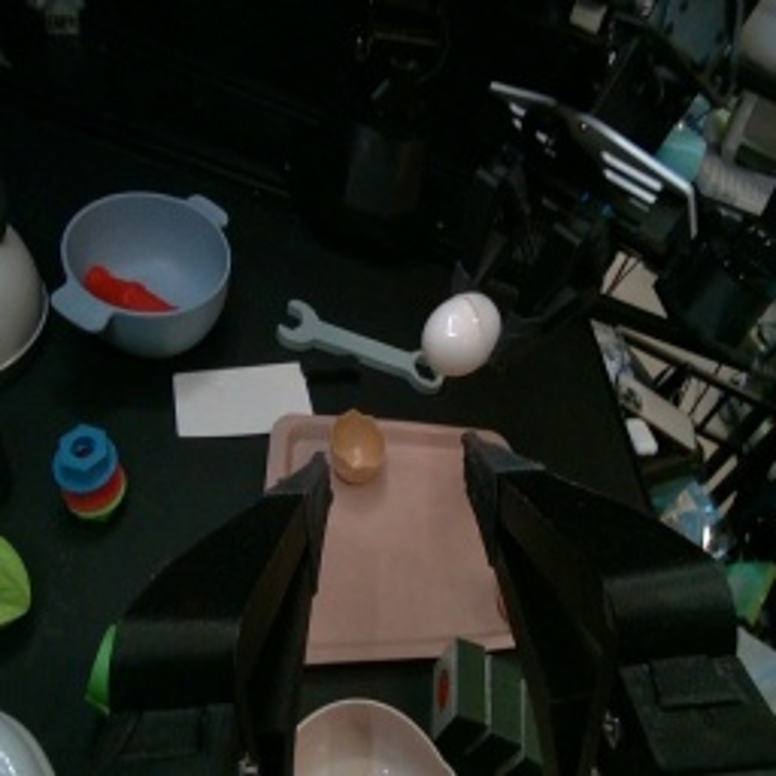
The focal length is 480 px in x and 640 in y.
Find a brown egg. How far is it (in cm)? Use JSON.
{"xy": [353, 450], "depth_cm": 35.3}
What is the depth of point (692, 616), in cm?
7.1
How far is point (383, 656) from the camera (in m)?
0.297
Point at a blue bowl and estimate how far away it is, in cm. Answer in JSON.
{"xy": [143, 259], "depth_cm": 39.8}
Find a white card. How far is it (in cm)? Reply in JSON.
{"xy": [244, 401], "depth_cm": 37.6}
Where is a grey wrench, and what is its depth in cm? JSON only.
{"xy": [334, 334], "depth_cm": 44.2}
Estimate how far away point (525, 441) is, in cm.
45.9
